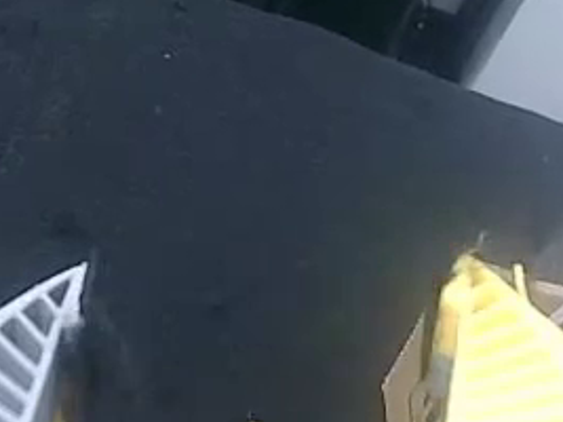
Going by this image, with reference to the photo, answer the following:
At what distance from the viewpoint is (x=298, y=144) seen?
38.2 centimetres

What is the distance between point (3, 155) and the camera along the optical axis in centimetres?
31.5

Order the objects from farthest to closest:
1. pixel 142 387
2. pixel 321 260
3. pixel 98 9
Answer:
pixel 98 9 > pixel 321 260 > pixel 142 387

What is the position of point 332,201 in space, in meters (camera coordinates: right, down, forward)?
(0.019, -0.004, 0.361)

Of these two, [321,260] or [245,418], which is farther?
[321,260]

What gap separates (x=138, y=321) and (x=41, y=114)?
0.098 metres

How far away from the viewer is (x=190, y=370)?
276mm

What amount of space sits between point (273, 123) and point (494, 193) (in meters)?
0.096

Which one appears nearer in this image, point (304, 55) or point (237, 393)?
point (237, 393)

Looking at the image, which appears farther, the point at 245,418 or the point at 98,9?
the point at 98,9

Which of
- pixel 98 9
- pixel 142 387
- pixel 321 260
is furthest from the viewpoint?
pixel 98 9

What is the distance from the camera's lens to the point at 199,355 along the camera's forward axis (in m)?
0.281

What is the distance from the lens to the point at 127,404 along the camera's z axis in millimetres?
259

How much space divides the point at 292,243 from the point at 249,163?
4.2 centimetres

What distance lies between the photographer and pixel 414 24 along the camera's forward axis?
209.6cm

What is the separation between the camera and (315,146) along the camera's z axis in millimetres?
385

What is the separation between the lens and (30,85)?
0.350 metres

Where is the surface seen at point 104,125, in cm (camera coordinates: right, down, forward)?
(-6.5, -3.1, 34.6)

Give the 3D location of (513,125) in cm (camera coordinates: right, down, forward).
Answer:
(10.7, -4.0, 45.4)

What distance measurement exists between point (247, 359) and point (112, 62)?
15.1cm

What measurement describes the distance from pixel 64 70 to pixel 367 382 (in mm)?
166

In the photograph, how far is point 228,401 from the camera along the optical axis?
0.272 meters
